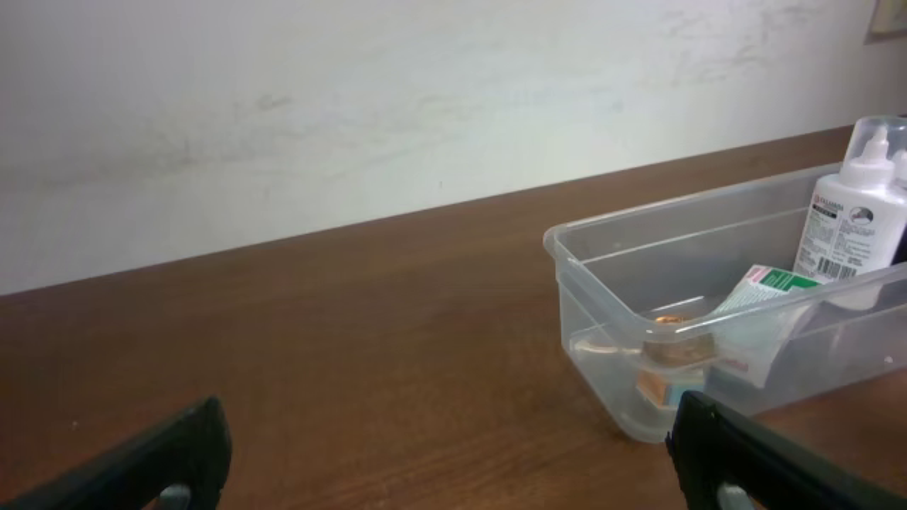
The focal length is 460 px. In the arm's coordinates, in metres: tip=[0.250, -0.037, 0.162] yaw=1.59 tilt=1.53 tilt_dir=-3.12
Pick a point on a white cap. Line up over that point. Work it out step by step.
White cap: at (868, 170)
Where the gripper would land: below the image
Gap right in the image ≈ 0.291 m
Gap up in the image ≈ 0.245 m
Image right, in the arm's axes = (cos(yaw), sin(yaw)) = (cos(1.59), sin(1.59)) = (-0.019, 1.000)
Image up, in the arm's axes = (-sin(yaw), cos(yaw)) = (-1.000, -0.019)
Move = gap right × image right + gap up × image up = 0.291 × (-0.019, 1.000) + 0.245 × (-1.000, -0.019) = (-0.251, 0.286) m
New position = tip + move = (0.250, -0.037) + (-0.251, 0.286) = (-0.001, 0.249) m
Length of the move = √((-0.251)² + 0.286²) = 0.381 m
Already lined up (within 0.02 m)? 0.381 ≥ 0.02, so no
